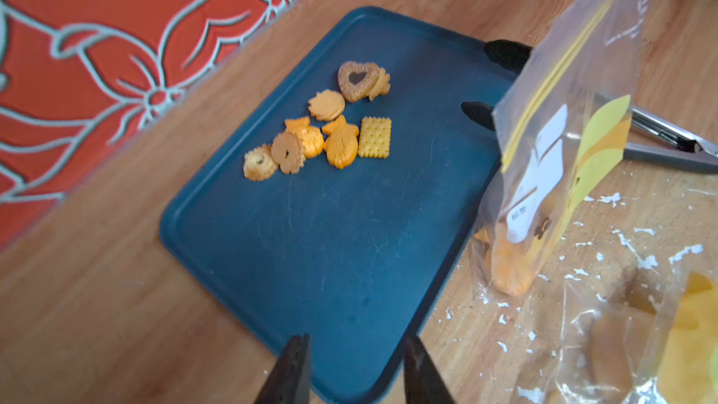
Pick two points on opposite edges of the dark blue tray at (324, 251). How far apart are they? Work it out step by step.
Actual size ~ 27.7 cm
Edges: (268, 96), (452, 268)
Size in pixels = sqrt((452 - 268)**2 + (268 - 96)**2) = 252 px
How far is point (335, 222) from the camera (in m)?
0.287
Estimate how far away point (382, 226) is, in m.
0.280
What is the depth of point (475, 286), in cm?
25.2
